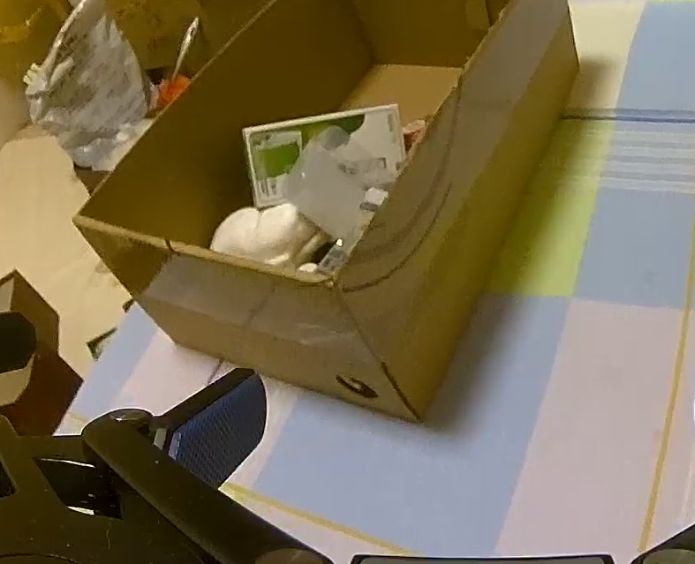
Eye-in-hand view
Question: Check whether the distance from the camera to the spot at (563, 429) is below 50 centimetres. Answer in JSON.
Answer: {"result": true}

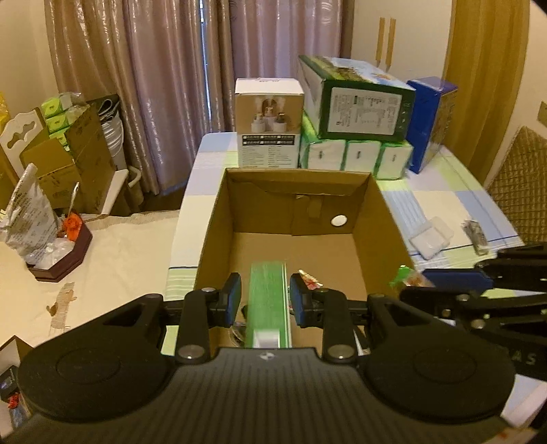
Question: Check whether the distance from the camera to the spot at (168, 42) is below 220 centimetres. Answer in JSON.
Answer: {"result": true}

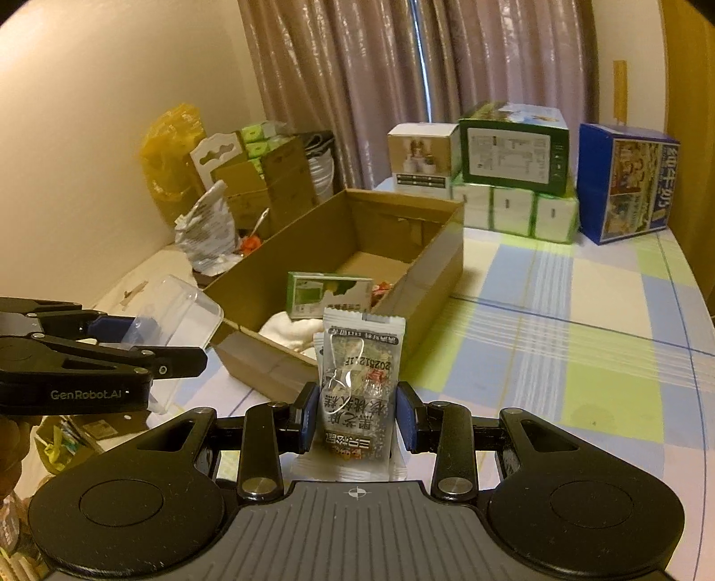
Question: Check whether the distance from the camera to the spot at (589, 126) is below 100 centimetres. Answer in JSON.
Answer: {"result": true}

